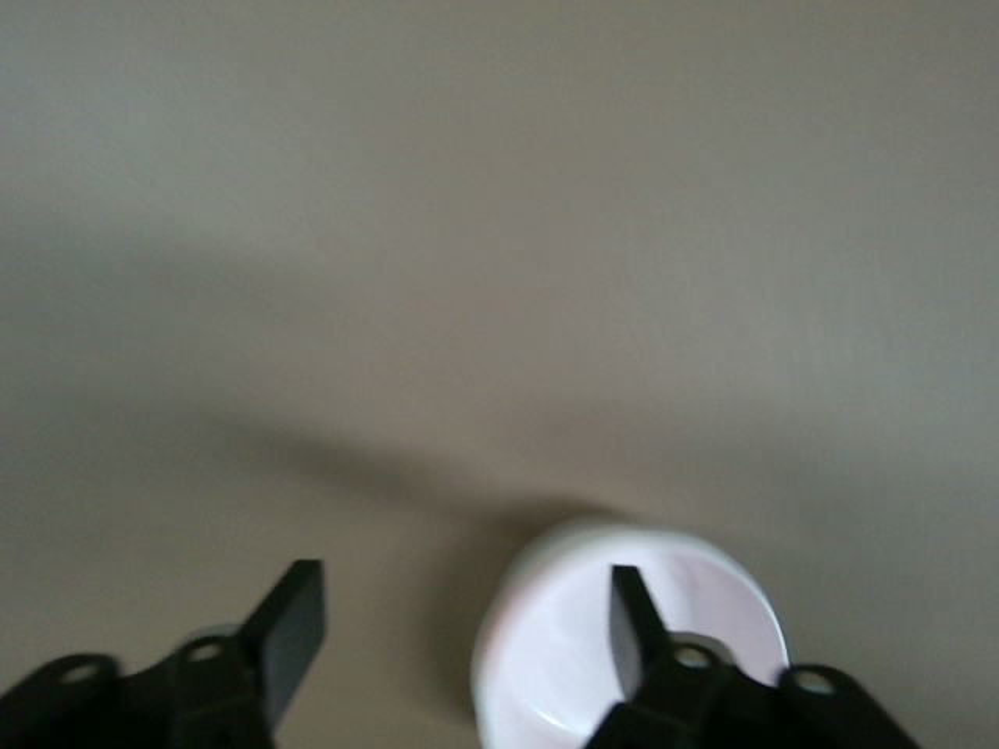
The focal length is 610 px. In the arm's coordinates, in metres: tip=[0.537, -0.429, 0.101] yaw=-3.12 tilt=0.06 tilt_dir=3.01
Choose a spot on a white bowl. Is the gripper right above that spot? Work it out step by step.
White bowl: pixel (547, 687)
Spot straight below the gripper: (466, 500)
Error right in the image ≈ 0.030 m
Error up in the image ≈ -0.061 m
Image right, in the arm's axes = (cos(yaw), sin(yaw)) = (cos(-3.12), sin(-3.12)) = (-1.000, -0.022)
Image up, in the arm's axes = (-sin(yaw), cos(yaw)) = (0.022, -1.000)
Move = error right * image right + error up * image up = 0.030 * (-1.000, -0.022) + (-0.061) * (0.022, -1.000) = (-0.031, 0.060) m
New position = tip + move = (0.537, -0.429) + (-0.031, 0.060) = (0.506, -0.369) m
Distance to move = sqrt((-0.031)^2 + 0.060^2) = 0.068 m
Lined up (within 0.02 m)? 0.068 >= 0.02, so no
